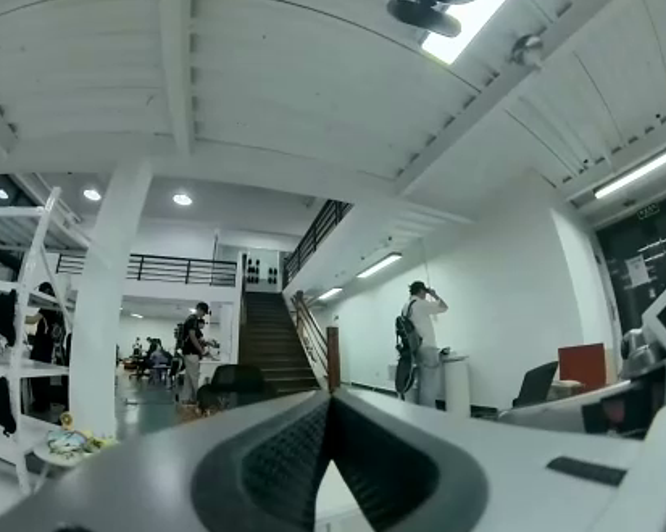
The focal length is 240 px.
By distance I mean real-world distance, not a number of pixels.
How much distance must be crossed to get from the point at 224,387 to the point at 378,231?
9.024 ft

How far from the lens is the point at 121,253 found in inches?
53.39

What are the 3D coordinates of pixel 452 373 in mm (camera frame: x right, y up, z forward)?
(1333, -1185, 2418)

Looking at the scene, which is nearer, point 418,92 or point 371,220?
point 418,92

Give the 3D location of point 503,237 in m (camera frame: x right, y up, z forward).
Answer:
(1.938, 0.333, 2.447)

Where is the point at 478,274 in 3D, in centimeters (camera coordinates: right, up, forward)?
(176.9, -9.8, 272.6)

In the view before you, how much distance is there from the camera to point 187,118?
1.397 metres

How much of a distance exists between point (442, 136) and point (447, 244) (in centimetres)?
178.4

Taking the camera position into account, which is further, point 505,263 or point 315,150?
point 505,263

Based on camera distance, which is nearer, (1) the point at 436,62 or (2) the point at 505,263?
(1) the point at 436,62

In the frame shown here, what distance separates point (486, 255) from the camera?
264.4cm

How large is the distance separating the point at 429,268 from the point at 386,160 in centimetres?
194.0

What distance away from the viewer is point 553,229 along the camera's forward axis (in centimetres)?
193.3

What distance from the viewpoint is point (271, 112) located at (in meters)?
1.575

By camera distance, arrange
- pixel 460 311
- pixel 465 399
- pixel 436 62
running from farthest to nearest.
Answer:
pixel 460 311, pixel 465 399, pixel 436 62

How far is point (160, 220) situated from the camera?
6073 millimetres

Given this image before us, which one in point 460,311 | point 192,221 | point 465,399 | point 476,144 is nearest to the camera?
point 476,144

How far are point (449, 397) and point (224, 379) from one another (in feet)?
7.715

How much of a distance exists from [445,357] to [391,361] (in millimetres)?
1656

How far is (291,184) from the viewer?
2035mm

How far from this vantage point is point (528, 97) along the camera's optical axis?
132.3 cm

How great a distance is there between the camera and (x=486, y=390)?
7.768ft

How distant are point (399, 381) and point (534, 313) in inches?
62.57
